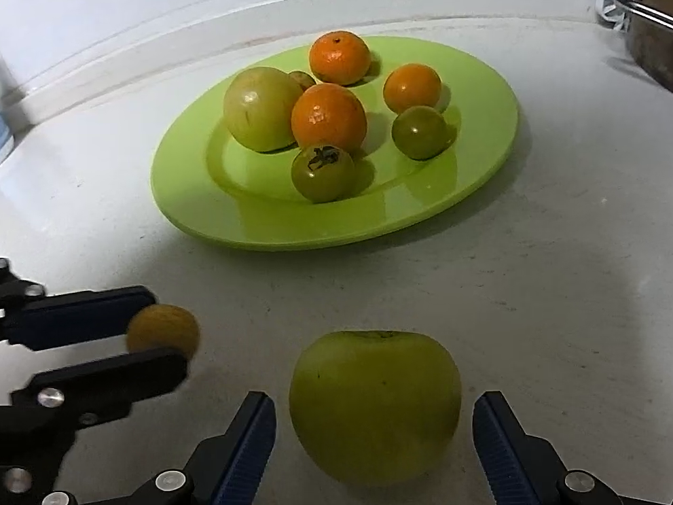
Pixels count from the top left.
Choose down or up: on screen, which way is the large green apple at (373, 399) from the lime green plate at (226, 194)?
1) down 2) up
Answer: 1)
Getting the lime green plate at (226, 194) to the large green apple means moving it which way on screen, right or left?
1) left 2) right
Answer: 2)
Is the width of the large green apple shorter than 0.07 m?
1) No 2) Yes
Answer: 2)
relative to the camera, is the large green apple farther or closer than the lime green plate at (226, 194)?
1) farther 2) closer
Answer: 2)
